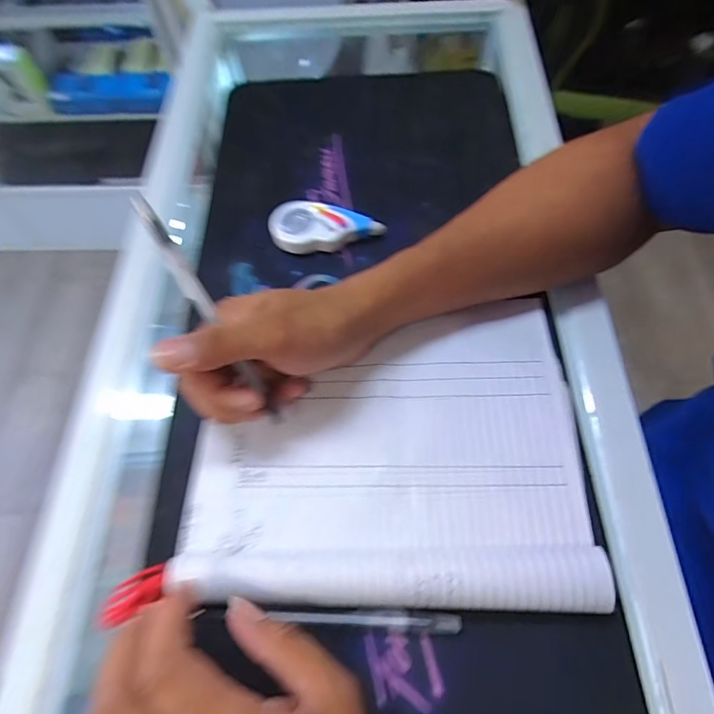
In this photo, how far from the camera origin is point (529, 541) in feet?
0.908

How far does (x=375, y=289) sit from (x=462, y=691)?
24.0 cm

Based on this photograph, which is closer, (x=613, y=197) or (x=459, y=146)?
(x=613, y=197)

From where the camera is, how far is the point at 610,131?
0.326m

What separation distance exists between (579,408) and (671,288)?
126.3 centimetres

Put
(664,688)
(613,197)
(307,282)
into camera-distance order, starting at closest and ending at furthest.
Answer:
(664,688), (613,197), (307,282)

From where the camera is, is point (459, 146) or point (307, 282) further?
point (459, 146)

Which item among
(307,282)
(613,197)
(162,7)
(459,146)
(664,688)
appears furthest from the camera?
(162,7)

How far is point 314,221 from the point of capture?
0.386 m

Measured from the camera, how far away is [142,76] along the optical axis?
1.163 metres

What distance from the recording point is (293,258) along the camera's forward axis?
388 millimetres

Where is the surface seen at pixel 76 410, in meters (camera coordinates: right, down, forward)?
(-0.939, 0.179, 1.530)

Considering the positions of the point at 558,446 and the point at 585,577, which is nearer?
the point at 585,577

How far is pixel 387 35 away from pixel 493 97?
0.181 metres

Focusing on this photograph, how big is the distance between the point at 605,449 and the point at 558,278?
125 mm

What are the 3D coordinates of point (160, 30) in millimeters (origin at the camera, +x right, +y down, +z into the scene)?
(-415, -691, 967)

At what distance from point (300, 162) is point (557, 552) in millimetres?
384

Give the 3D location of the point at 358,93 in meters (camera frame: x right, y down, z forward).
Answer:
(0.001, -0.265, 0.459)

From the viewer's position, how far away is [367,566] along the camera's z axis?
0.869 ft

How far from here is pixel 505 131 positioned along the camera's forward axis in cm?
45.3

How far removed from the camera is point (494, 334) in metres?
0.344

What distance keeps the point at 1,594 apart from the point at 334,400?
150.1 cm

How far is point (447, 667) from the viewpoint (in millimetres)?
263
